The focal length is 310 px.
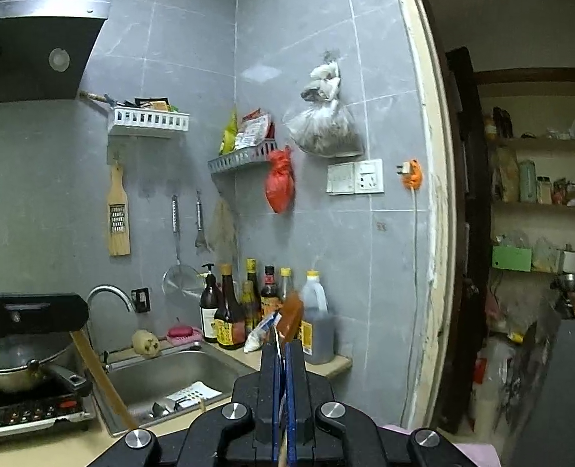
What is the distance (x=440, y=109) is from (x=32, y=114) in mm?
1134

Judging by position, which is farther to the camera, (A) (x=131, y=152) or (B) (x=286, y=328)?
(A) (x=131, y=152)

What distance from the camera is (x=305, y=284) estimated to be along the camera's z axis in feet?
2.78

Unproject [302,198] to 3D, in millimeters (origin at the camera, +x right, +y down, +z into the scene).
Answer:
(44, -107, 934)

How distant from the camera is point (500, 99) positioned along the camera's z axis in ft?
4.88

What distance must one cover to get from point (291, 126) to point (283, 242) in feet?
1.22

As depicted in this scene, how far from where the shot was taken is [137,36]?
0.86m

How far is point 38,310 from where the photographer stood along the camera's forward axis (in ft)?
0.33

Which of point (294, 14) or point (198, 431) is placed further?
point (294, 14)

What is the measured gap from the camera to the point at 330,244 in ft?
2.84

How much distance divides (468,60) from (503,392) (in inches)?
66.65

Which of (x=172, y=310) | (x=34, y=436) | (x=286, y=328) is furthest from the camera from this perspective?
(x=172, y=310)

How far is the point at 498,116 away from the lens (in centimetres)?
146.4

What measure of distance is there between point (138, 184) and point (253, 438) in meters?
0.99

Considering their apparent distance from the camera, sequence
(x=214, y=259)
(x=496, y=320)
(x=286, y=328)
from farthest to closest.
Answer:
(x=496, y=320) → (x=214, y=259) → (x=286, y=328)

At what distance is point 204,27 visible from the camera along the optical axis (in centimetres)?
104.7

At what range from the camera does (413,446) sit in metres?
0.06

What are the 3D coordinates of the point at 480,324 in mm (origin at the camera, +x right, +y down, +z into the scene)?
(937, 407, 1228)

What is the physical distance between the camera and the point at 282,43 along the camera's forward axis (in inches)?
37.49

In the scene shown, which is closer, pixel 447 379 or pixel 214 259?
pixel 447 379

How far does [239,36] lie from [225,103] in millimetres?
348

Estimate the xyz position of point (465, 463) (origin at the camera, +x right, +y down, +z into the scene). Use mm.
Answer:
(44, 53, 49)

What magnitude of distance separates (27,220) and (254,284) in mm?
784
